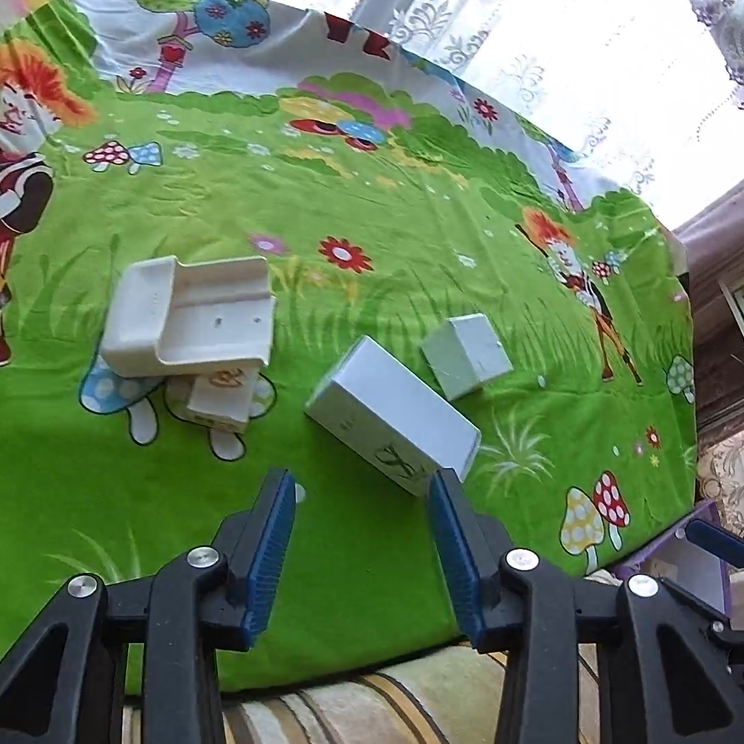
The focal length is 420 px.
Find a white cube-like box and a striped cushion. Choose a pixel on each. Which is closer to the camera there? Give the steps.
White cube-like box: at (462, 350), depth ≈ 25.4 cm
Striped cushion: at (417, 719), depth ≈ 13.9 cm
Comparison: 13.9 < 25.4
Answer: striped cushion
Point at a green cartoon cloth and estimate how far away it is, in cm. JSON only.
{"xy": [118, 122], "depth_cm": 26.0}
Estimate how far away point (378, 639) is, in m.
0.185
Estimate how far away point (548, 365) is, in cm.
34.6
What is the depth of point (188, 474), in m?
0.182
